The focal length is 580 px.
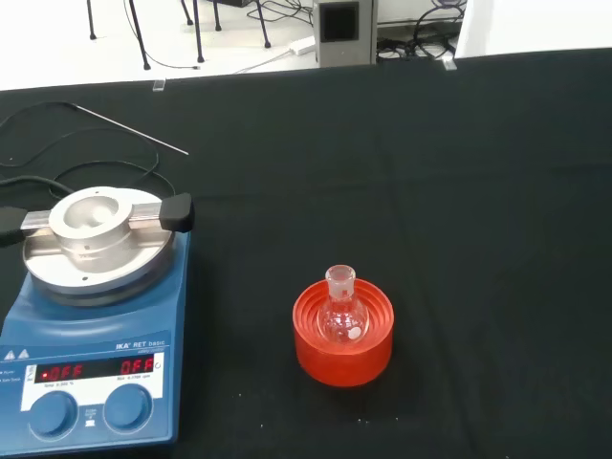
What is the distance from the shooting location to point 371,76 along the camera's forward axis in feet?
3.267

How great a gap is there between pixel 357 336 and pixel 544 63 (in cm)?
71.3

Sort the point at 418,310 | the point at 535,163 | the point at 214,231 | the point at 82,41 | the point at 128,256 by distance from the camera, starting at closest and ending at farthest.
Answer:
the point at 128,256
the point at 418,310
the point at 214,231
the point at 535,163
the point at 82,41

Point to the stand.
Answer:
[344,367]

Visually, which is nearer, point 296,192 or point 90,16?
point 296,192

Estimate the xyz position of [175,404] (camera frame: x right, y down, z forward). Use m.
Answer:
(-0.113, 0.148, 0.498)

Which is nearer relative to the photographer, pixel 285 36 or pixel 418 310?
pixel 418 310

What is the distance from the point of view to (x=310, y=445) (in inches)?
19.73

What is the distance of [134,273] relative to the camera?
54.1cm

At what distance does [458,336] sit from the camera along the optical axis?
1.912 feet

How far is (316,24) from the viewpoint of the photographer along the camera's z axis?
7.538 feet

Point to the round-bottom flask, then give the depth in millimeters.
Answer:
[342,314], 533 millimeters

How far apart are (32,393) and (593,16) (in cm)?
158.2

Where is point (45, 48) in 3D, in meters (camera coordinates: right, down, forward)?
(-1.232, -0.855, 2.762)

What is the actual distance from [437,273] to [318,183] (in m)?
0.215

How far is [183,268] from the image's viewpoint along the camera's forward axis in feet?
1.923

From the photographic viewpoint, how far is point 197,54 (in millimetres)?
2711

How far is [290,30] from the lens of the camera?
9.492 ft

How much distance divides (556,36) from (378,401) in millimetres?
1445
